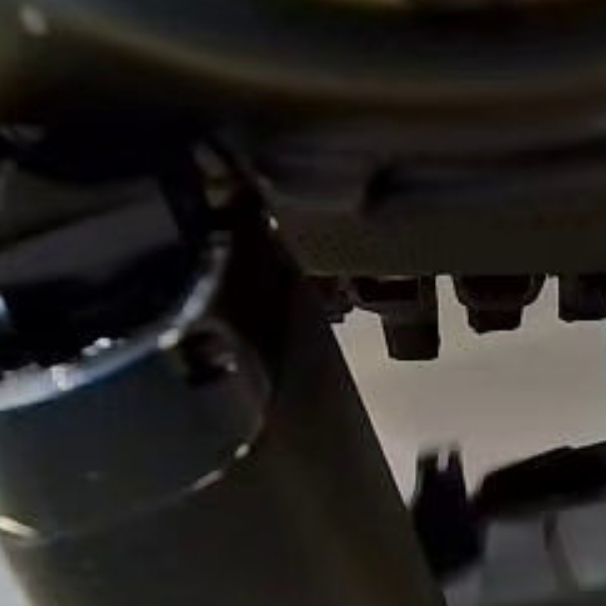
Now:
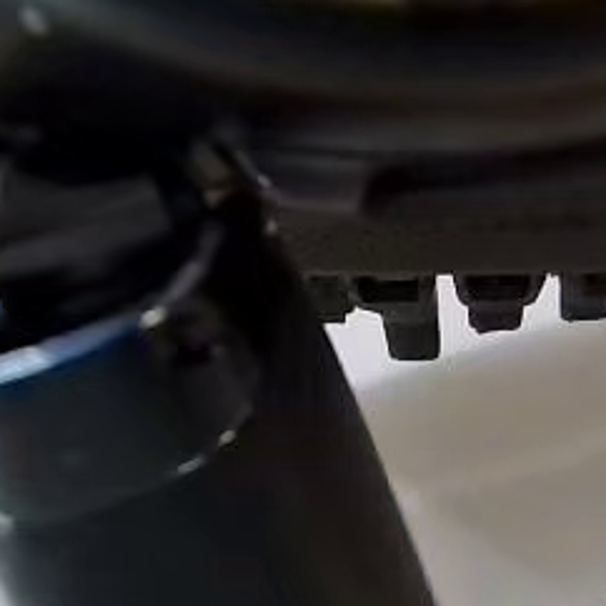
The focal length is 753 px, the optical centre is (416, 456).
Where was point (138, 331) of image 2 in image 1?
on the gripper
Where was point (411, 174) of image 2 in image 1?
on the gripper
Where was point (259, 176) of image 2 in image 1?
on the gripper
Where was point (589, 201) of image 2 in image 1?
on the gripper
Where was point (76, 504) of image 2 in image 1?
on the gripper
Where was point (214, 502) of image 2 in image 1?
on the gripper
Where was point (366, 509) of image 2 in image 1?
on the gripper
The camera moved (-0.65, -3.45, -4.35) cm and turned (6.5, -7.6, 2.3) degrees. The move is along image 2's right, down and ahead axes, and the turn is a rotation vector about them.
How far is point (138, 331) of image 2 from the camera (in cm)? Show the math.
Same point in image 1: it moves with the camera, so can't triangulate
Depth by eye ≈ 5.2 cm
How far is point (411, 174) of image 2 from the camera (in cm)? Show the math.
Same point in image 1: it moves with the camera, so can't triangulate
Depth by eye ≈ 6.4 cm
